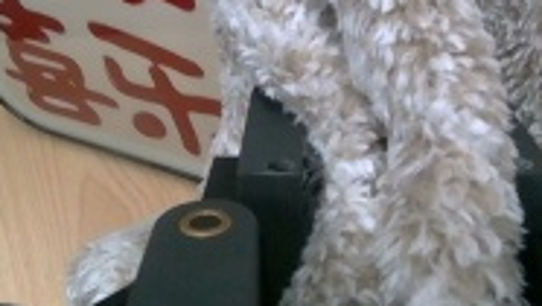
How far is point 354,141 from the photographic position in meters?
0.081

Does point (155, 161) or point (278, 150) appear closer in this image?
point (278, 150)

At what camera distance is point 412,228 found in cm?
7.2

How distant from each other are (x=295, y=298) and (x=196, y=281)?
0.017 m

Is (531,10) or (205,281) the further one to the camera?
(531,10)

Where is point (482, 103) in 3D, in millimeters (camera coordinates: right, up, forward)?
(25, 6, 73)

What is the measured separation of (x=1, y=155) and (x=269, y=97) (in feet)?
0.672

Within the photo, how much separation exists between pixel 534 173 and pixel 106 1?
0.420ft

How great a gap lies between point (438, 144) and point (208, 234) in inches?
1.11

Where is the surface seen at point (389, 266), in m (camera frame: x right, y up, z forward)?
(0.014, -0.013, 0.073)

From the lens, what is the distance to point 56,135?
0.852 feet

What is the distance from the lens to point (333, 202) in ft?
0.261

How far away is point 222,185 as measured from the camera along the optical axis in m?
0.087

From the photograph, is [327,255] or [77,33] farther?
[77,33]

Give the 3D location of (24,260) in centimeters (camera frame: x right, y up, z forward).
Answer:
(-8.8, -3.8, 23.9)

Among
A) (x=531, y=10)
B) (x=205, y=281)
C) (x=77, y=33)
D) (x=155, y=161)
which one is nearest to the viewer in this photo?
(x=205, y=281)

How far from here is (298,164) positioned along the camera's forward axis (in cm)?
7.9

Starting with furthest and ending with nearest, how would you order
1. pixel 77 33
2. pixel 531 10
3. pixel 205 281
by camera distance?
pixel 77 33, pixel 531 10, pixel 205 281

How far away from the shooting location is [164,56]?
17.5 cm

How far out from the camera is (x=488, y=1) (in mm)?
88

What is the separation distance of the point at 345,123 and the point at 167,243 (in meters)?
0.027

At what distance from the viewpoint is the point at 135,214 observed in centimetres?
23.1
